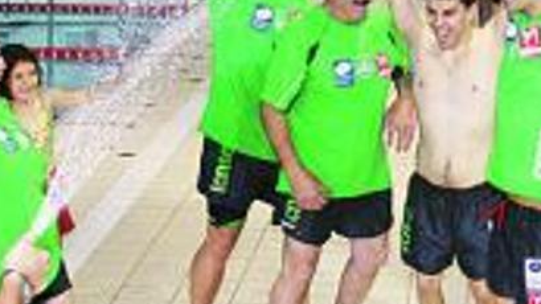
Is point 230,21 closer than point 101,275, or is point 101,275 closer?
point 230,21

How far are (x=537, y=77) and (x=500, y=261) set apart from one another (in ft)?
1.66

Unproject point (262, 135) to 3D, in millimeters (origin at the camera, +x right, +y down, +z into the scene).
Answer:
(-24, -52, 4206)

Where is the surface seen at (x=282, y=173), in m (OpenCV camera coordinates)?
(0.04, 0.07, 4.09)

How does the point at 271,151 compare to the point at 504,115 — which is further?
the point at 271,151

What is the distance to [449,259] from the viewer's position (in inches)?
158

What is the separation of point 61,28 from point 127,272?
5503 millimetres

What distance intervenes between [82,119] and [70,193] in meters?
1.53

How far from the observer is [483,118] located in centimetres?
385

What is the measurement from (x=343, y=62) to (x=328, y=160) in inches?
11.8

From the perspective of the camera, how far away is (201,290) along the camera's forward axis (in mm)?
4354

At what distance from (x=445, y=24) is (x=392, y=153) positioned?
318cm

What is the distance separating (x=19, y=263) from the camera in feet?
7.83

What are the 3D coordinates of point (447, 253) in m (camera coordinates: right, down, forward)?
(0.53, 0.30, 4.01)

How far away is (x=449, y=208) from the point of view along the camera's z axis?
156 inches

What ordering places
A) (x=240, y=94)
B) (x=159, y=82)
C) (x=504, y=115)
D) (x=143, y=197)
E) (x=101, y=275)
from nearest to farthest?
(x=504, y=115), (x=240, y=94), (x=101, y=275), (x=143, y=197), (x=159, y=82)

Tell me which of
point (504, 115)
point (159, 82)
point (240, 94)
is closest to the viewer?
point (504, 115)

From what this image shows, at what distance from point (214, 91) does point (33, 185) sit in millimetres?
1058

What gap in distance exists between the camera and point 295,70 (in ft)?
12.7

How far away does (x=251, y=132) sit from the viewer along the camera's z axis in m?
4.20

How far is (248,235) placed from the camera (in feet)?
18.8

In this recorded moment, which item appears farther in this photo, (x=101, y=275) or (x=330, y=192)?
(x=101, y=275)
